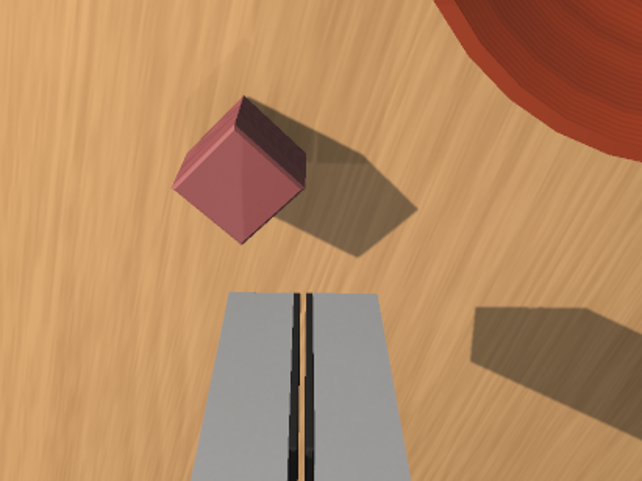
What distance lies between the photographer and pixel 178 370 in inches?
7.25

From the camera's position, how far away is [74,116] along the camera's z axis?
0.144 meters

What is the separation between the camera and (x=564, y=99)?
0.122 meters

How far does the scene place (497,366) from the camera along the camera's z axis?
0.604 feet

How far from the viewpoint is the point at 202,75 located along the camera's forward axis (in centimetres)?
13.9

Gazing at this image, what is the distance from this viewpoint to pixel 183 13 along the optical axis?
0.433 feet

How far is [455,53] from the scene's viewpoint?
5.40 inches

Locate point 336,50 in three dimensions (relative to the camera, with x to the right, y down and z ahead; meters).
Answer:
(0.003, -0.042, 0.137)

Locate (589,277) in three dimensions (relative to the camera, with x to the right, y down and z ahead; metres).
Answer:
(0.071, 0.010, 0.168)

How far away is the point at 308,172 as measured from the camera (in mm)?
152

